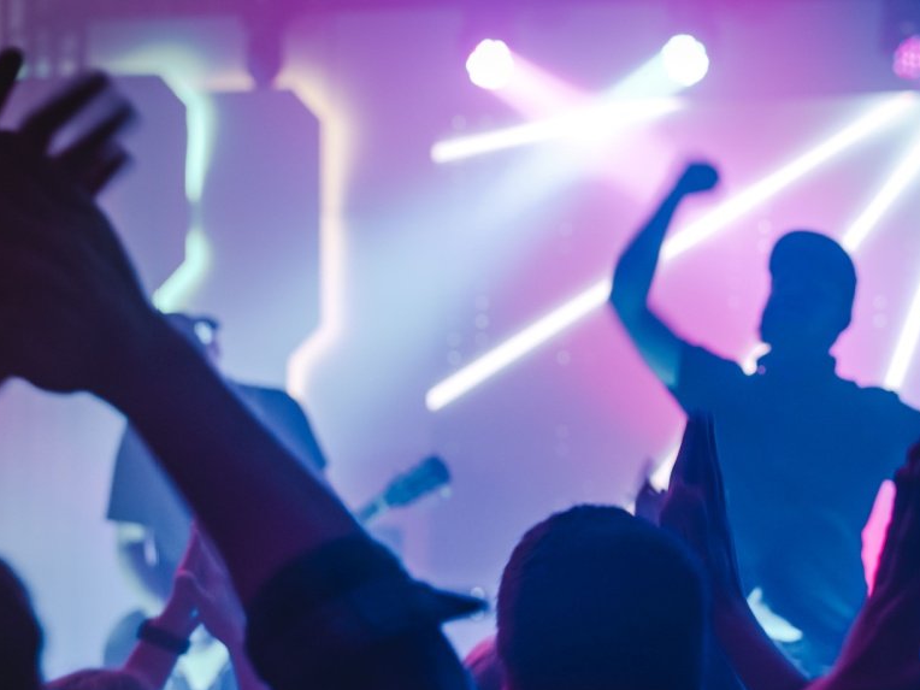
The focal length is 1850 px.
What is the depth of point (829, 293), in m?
3.85
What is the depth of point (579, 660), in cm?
170.2
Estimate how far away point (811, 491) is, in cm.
376.9
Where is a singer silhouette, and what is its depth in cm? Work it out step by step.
Location: (808, 420)
Edge pixels: (684, 170), (866, 590)
Size in pixels = √((866 - 684)² + (590 - 170)²) = 458 px
Physical size ≈ 94.0 cm
Depth = focal length × physical size / size in pixels = 1850 × 94.0 / 458 = 379.7 cm
